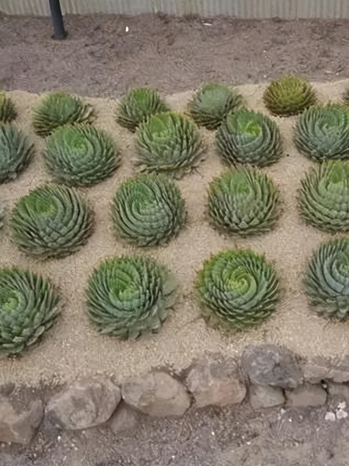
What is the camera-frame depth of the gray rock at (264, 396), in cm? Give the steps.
Edge pixels: (248, 396), (284, 396)
Actual size across the view ~ 17.5 cm
Size in pixels = 284 - 248 = 36 px
Focal length ~ 630 px
Distance from the camera = focal length * actual size / size in pixels = 630 * 17.5 / 36 = 306.2 cm
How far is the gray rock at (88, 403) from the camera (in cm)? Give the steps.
Edge pixels: (51, 421), (119, 386)
Actual size across the view ~ 35.3 cm
Size in pixels = sqrt((119 - 51)**2 + (421 - 386)**2) = 76 px
Distance from the camera = focal length * actual size / size in pixels = 630 * 35.3 / 76 = 292.6 cm
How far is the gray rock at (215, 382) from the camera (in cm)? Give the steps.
Edge pixels: (186, 384), (245, 384)
Actual size across the view ~ 27.8 cm
Size in pixels = 245 - 186 = 59 px
Distance from the camera = focal length * actual size / size in pixels = 630 * 27.8 / 59 = 296.8 cm
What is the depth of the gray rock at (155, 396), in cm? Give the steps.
Edge pixels: (121, 394), (189, 394)
Actual size across the view ~ 31.7 cm
Size in pixels = 189 - 121 = 68 px
Distance from the camera = focal length * actual size / size in pixels = 630 * 31.7 / 68 = 293.7 cm
